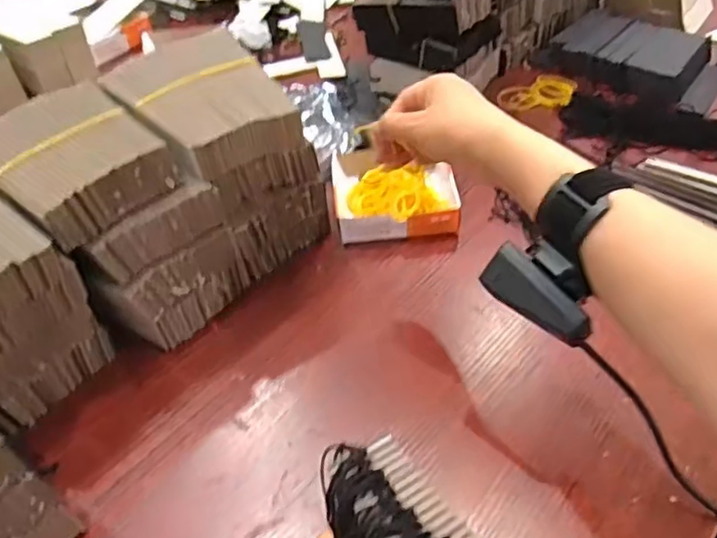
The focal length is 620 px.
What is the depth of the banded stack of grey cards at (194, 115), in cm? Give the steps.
Endpoints: (170, 40), (306, 173)
Real size ≈ 14.8 cm
Size in the image = sqrt((306 - 170)^2 + (173 - 40)^2) = 190 px
Distance = focal length * real size / size in the image = 620 * 14.8 / 190 = 48.3 cm
